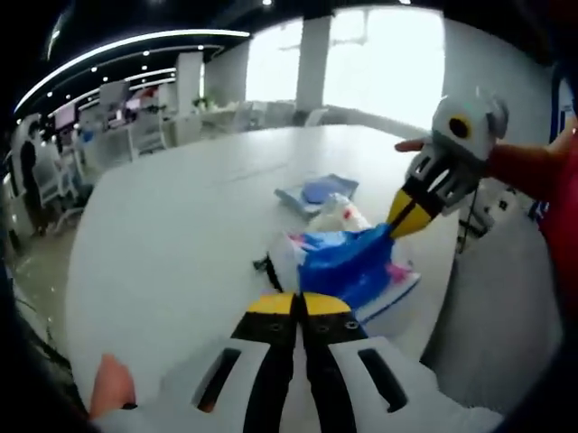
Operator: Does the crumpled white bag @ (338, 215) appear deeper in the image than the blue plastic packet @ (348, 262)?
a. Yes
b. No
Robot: a.
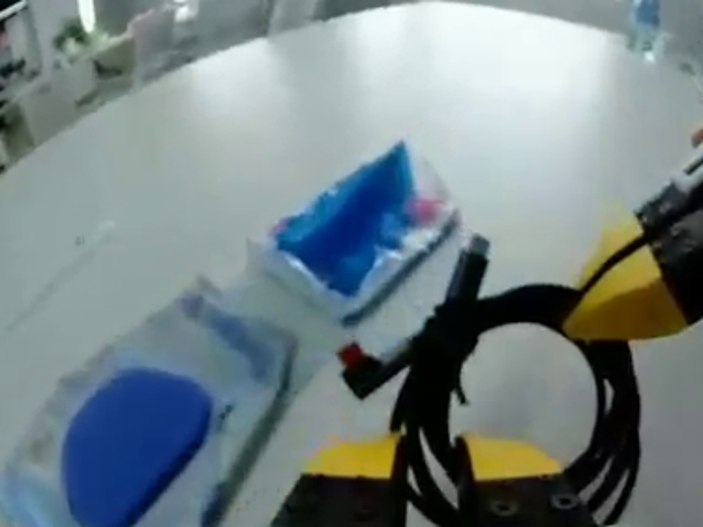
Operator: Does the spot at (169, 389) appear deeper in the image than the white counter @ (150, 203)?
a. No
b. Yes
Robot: a.
